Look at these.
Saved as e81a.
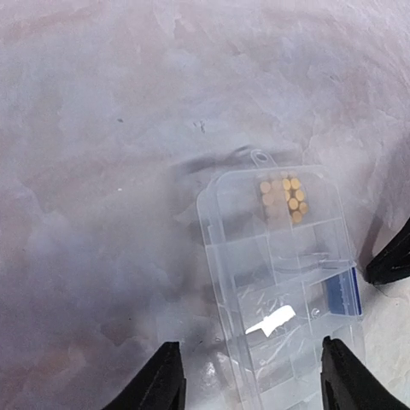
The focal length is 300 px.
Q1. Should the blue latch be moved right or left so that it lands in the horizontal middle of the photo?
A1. Left

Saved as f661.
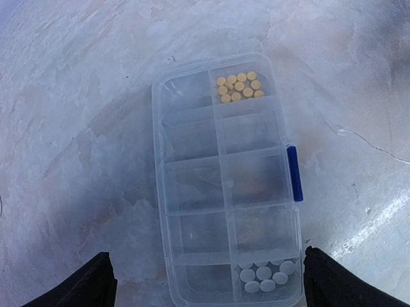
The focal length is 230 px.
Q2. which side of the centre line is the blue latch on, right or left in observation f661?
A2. Right

